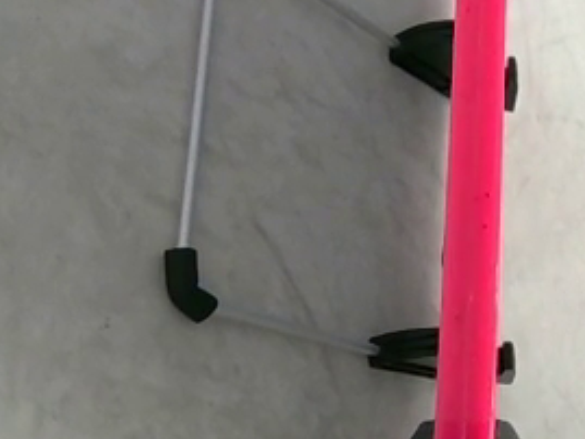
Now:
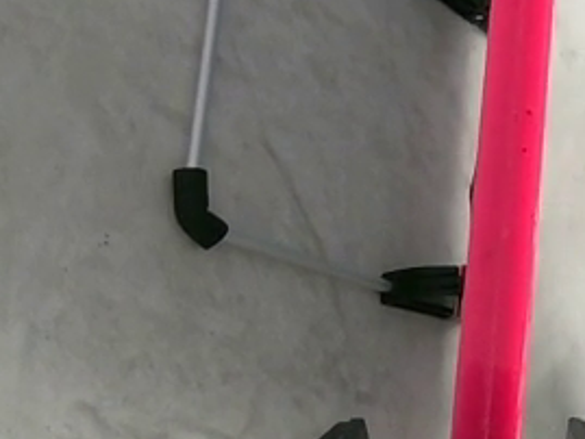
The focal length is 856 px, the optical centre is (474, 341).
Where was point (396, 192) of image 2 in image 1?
[382, 259]
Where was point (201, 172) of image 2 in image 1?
[190, 251]
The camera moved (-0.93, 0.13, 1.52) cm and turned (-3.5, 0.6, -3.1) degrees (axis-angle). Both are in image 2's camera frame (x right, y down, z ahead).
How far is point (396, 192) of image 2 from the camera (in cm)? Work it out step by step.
Match in image 1: (382, 259)
Lens distortion: small
Corrected for the turn = (382, 259) rotated by (3.5, -0.6, 3.1) degrees = (378, 201)
Shift in x = 378 - 396 = -18 px
Pixels from centre = 378 - 474 = -96 px
Depth = (focal length * move right - pixels from centre * move ahead) / shift = (856 * (-0.93) - (-96) * 1.52) / (-18) = (-796.08 - (-145.92)) / (-18) = -650.16 / (-18) = 36.1 cm
